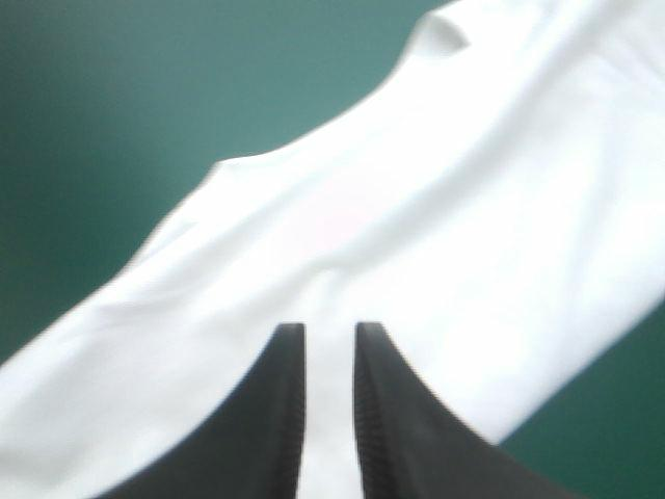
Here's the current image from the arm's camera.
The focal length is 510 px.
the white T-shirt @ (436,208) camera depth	25.3 cm
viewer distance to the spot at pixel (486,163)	25.6 cm
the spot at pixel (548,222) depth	25.3 cm
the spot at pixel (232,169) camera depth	24.8 cm
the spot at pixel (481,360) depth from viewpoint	24.0 cm
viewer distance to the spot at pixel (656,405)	24.5 cm
